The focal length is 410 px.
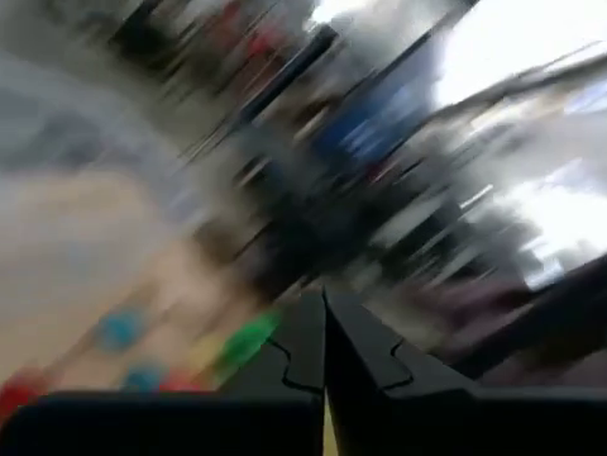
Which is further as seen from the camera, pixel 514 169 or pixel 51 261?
pixel 514 169

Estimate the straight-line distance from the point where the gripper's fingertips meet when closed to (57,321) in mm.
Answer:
348

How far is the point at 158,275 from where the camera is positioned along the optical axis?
20.64 inches

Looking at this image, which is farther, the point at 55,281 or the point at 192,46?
the point at 192,46

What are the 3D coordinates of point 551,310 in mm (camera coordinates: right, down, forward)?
(442, 148, 746)

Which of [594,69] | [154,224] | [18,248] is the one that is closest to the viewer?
[18,248]

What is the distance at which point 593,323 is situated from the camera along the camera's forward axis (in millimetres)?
878

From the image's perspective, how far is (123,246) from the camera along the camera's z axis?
508 millimetres

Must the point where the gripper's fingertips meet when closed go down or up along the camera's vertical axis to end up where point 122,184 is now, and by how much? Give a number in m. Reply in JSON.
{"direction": "up", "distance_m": 0.086}

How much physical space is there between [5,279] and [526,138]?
3048 mm

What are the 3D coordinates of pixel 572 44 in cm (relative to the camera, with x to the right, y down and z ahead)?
(173.6, -118.3, 272.4)

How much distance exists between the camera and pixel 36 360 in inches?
12.64

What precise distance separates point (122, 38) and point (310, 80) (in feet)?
4.542

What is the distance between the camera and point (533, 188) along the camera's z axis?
2726 millimetres

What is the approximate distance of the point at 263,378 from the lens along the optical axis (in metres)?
0.060

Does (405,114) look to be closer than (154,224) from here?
No

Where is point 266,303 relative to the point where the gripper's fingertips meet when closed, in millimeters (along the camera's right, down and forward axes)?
(-71, 110, 598)

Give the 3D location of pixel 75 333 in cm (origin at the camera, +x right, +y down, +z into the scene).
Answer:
(-21.3, 9.8, 36.8)

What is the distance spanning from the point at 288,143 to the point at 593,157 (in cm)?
195.5

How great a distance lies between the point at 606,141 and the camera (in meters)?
2.644

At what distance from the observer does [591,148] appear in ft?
8.744

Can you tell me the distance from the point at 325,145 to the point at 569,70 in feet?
5.346

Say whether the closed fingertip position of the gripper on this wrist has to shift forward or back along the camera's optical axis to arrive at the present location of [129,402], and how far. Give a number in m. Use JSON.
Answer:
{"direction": "back", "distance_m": 0.076}

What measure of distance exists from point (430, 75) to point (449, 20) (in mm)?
386

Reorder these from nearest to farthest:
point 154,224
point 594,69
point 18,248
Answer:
point 18,248
point 154,224
point 594,69

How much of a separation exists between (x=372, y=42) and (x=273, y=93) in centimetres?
76.4

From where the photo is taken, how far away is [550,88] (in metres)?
2.731
